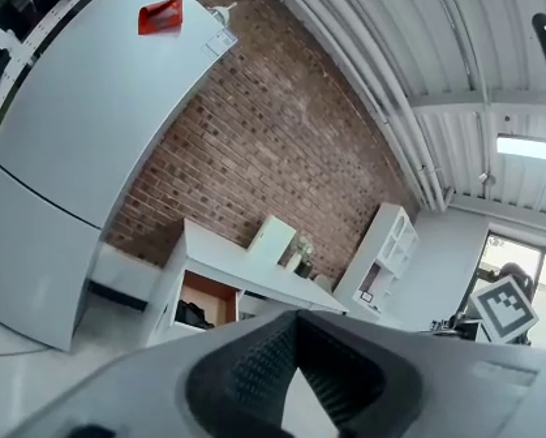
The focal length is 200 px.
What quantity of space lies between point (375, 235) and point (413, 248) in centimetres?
95.9

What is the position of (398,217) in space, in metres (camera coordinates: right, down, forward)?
(1.336, -0.019, 1.870)

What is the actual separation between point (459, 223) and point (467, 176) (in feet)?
2.334

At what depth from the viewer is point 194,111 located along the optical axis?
1102 millimetres

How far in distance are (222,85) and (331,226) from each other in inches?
59.05

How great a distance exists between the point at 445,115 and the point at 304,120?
1.540 meters

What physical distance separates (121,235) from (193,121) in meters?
0.828

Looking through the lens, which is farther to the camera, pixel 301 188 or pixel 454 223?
pixel 454 223

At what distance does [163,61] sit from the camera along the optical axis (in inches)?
19.56

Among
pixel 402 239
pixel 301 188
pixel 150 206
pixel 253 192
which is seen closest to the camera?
pixel 150 206

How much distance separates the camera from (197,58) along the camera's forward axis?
0.542m

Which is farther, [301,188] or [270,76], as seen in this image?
[301,188]

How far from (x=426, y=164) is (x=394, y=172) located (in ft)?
1.366

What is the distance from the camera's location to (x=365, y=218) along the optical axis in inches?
81.80

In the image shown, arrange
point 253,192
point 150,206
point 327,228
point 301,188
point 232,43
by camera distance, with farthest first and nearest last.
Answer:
1. point 327,228
2. point 301,188
3. point 253,192
4. point 150,206
5. point 232,43

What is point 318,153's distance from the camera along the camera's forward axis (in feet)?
5.206

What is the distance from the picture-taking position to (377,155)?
1.937m

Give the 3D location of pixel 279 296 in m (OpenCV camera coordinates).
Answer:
(0.032, 0.424, 1.034)

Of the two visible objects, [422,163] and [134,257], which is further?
[422,163]

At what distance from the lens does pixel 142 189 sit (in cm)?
108.4

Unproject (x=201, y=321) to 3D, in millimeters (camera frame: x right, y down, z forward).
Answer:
(-297, 415, 736)

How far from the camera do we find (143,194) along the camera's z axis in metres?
1.095

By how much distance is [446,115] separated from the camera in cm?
143.7
